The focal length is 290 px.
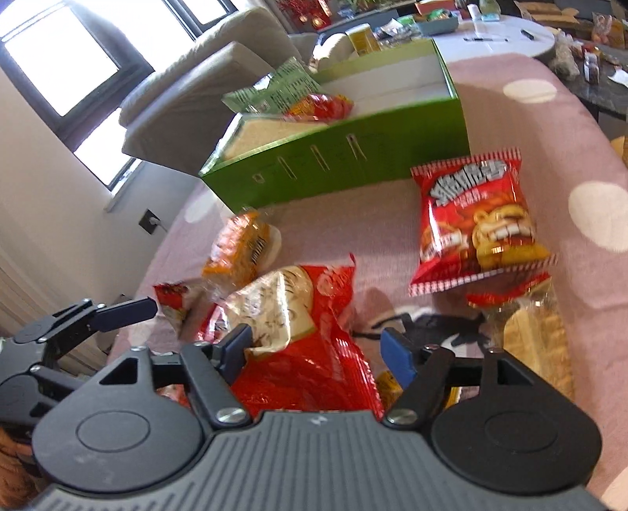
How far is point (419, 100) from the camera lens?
318 millimetres

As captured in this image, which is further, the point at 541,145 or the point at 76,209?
the point at 76,209

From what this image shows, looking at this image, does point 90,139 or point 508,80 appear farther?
point 90,139

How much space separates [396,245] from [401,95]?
0.850 ft

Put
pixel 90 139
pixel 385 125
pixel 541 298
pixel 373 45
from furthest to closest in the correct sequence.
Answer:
pixel 90 139
pixel 373 45
pixel 385 125
pixel 541 298

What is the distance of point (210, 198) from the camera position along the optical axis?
425mm

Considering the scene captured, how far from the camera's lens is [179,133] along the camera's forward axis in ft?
2.279

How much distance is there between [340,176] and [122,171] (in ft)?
4.106

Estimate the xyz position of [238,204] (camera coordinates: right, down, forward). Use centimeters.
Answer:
(-9.3, -6.8, 33.4)

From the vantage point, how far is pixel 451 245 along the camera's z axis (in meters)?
0.161

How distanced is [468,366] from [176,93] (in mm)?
749

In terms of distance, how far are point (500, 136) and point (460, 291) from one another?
170mm

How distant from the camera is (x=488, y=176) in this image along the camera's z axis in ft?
0.560

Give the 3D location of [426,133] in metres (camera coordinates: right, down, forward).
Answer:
(0.086, -0.100, 0.201)

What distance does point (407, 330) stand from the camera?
0.169 m

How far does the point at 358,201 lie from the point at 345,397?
0.183 metres

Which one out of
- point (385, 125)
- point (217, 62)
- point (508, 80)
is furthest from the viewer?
point (217, 62)

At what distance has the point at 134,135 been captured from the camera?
26.42 inches

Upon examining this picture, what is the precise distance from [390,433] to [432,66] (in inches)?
16.37

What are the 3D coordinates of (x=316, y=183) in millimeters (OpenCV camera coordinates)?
(0, -76, 278)

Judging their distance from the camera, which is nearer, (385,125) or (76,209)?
(385,125)

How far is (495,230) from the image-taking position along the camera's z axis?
0.147 meters

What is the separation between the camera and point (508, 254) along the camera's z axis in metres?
0.140
